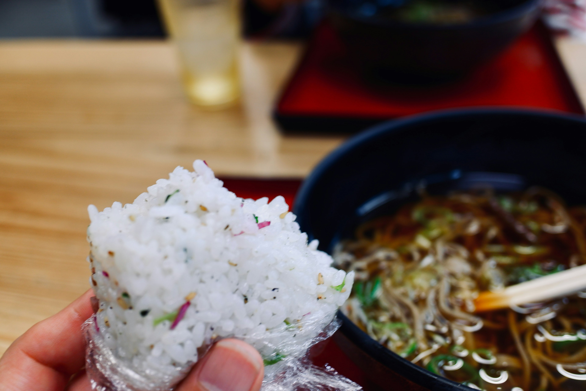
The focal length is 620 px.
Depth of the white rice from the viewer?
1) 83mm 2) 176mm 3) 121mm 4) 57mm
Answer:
2)
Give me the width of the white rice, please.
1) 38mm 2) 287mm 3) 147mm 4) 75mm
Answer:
4)
